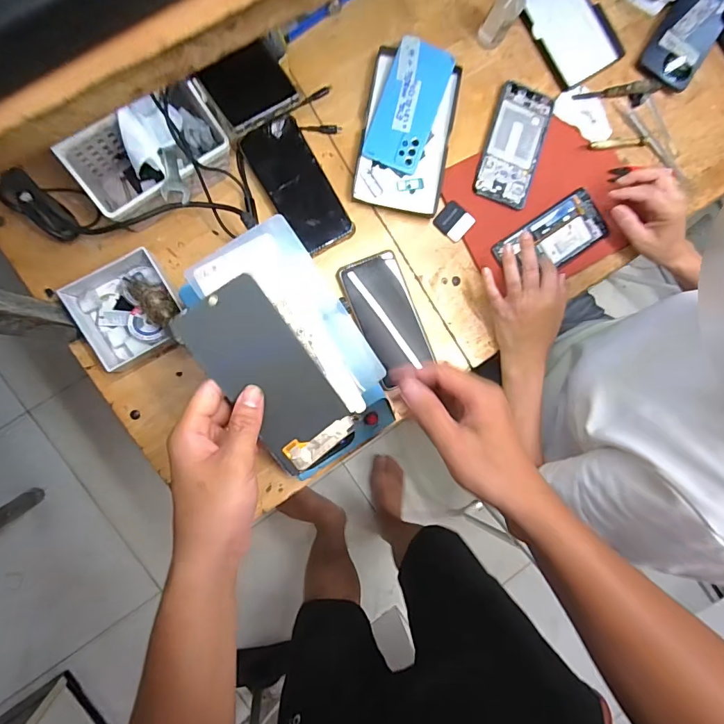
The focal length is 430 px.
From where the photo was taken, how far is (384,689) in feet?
1.742

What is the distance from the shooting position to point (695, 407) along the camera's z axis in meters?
0.418

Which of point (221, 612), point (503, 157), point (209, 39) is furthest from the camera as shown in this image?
point (503, 157)

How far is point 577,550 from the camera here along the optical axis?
12.63 inches

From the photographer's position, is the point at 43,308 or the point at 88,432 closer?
the point at 43,308

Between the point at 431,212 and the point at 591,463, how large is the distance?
35.1 cm

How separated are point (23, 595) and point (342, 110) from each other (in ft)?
4.742

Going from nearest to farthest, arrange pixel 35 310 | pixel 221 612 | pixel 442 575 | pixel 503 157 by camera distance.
pixel 221 612 < pixel 35 310 < pixel 503 157 < pixel 442 575

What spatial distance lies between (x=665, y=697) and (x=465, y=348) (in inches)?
14.86

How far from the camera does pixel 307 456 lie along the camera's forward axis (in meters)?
0.367

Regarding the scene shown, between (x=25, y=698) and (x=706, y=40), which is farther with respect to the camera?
(x=25, y=698)

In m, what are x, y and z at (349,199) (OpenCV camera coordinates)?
(-0.016, -0.203, 0.542)

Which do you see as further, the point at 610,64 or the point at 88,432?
the point at 88,432

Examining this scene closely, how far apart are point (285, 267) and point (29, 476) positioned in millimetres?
1202

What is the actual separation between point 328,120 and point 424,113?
0.397ft

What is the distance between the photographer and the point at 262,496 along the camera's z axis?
0.532 m

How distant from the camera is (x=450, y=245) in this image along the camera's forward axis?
0.560 m

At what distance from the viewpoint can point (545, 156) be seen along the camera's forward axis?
0.564 meters

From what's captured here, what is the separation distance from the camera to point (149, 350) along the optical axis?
485 mm

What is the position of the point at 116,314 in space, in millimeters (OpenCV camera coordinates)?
(-285, -55, 501)

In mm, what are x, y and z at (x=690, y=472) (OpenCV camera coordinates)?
(292, 98, 383)

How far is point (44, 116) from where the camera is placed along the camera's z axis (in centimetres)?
13.8

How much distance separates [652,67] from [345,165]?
0.433 metres
